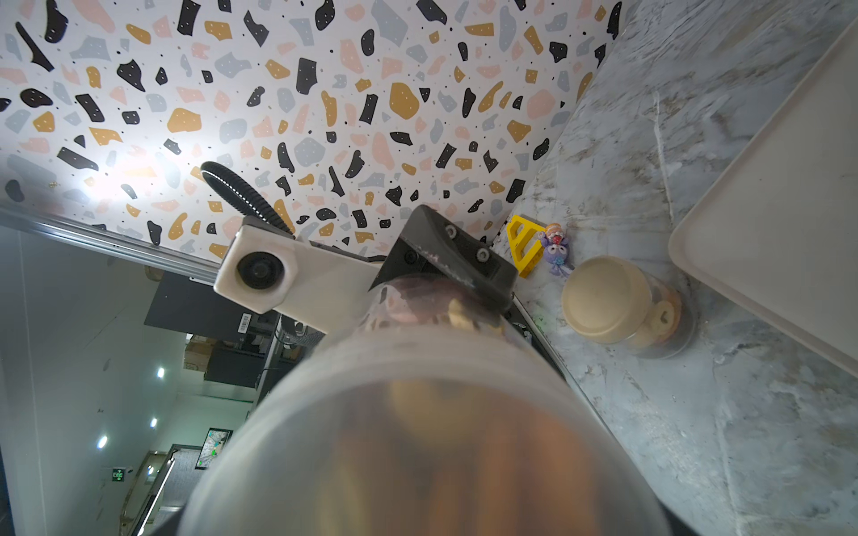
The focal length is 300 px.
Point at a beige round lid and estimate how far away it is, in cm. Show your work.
Pixel: (606, 291)
Opposite edges: (587, 337), (625, 261)
Size in the image = sqrt((625 - 587)**2 + (337 - 261)**2) = 85 px
Real size ~ 7.8 cm
Depth = focal length * real size / size in the image = 300 * 7.8 / 85 = 27.5 cm
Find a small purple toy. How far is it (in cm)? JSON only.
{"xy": [555, 242], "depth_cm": 49.1}
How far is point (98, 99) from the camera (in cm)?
52.6
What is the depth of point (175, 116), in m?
0.555
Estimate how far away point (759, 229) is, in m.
0.289
